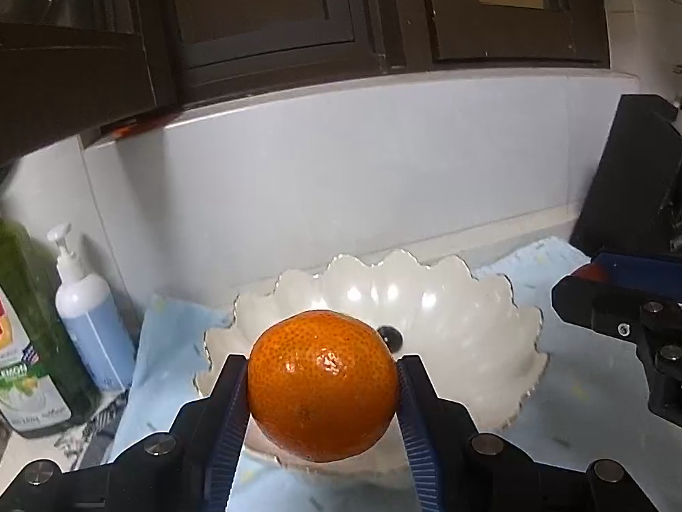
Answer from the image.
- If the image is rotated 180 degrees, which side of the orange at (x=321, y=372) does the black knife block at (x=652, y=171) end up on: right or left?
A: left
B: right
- A: left
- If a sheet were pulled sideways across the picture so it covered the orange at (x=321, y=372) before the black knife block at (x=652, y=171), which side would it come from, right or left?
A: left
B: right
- A: left
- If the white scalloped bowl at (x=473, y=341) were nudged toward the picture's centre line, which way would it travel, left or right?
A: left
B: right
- A: left
